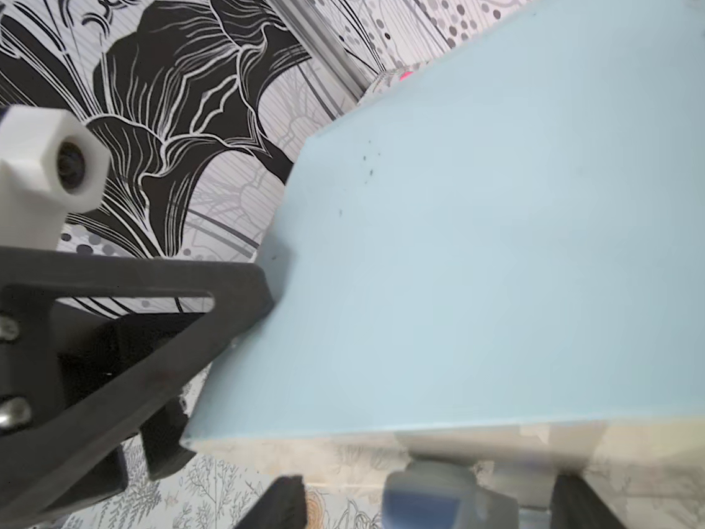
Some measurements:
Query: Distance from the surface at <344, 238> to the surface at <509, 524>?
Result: 8.8 cm
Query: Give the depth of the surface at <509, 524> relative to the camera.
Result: 9.9 cm
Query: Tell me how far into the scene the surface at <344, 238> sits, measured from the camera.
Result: 13.6 cm
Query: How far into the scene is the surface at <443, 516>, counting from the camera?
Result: 9.2 cm
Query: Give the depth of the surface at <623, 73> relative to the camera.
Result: 8.7 cm
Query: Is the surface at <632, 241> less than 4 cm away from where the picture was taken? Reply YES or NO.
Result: NO
